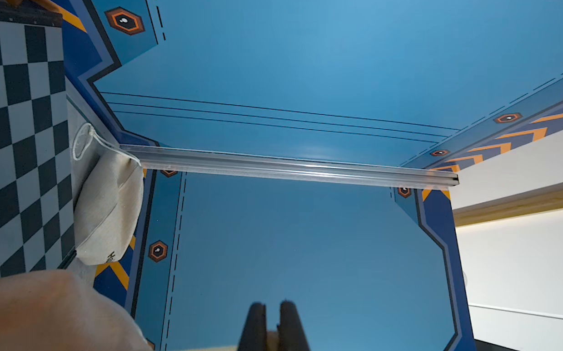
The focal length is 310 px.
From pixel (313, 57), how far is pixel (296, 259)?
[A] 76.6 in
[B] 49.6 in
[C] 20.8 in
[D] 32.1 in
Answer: C
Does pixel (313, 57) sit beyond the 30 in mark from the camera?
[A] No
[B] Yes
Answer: A
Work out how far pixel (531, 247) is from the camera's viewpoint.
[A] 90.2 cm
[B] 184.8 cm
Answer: B
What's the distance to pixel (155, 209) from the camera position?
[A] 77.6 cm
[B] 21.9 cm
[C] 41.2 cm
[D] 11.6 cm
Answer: A
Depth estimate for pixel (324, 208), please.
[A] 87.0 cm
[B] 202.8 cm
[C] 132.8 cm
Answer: A
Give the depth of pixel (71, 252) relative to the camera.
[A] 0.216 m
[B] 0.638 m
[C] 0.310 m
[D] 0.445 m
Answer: D
